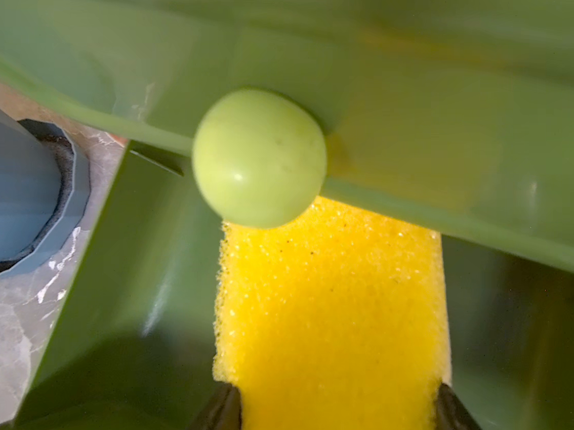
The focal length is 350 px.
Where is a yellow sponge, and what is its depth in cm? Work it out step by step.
Location: (331, 295)
Endpoints: (217, 353), (448, 353)
Apparent span = 448 - 217 = 231 px
Physical span ≈ 5.7 cm
Depth = focal length * physical span / apparent span = 350 * 5.7 / 231 = 8.6 cm
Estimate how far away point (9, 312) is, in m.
0.274
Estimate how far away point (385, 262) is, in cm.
8.8
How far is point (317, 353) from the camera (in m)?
0.083
